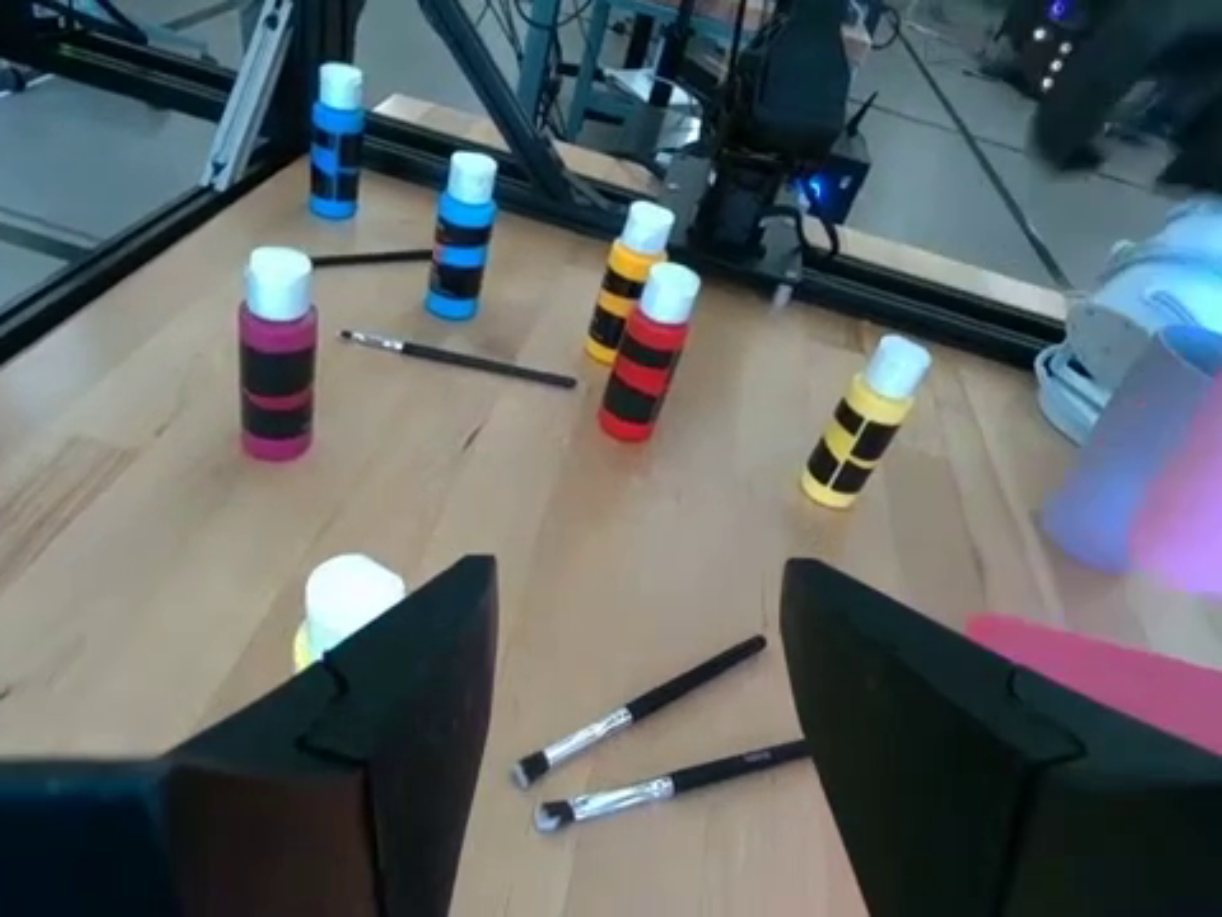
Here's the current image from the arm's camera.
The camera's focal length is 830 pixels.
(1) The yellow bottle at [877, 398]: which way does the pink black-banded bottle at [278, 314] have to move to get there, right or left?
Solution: right
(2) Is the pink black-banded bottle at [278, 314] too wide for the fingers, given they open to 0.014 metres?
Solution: yep
